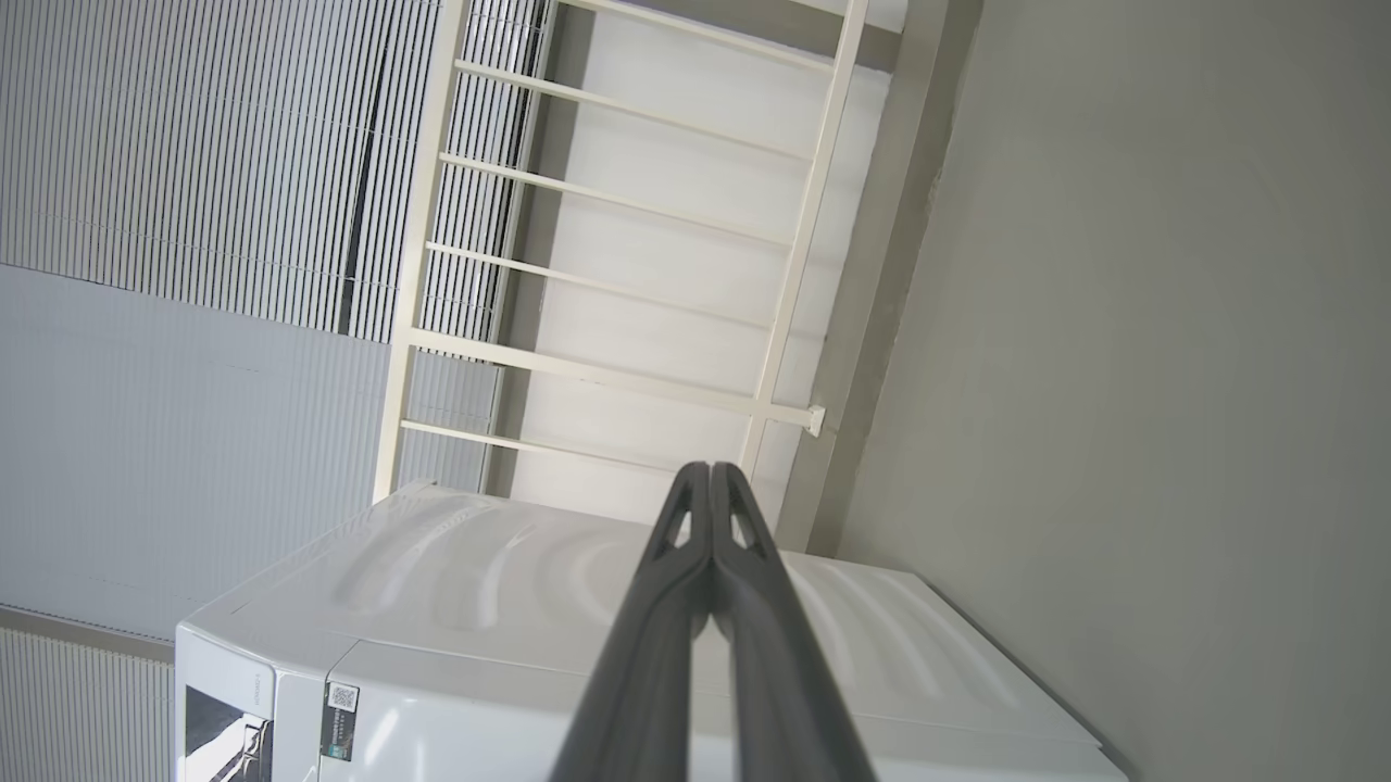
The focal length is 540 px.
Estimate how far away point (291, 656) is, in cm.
38.7
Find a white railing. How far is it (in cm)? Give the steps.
Position in the image: (755, 405)
Edges: (406, 227), (804, 269)
Apparent size = sqrt((804 - 406)^2 + (269 - 227)^2) = 400 px
Actual size: about 82.3 cm
Distance from the camera = focal length * actual size / apparent size = 540 * 82.3 / 400 = 111.1 cm
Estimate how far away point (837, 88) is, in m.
1.108
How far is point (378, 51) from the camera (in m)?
1.099
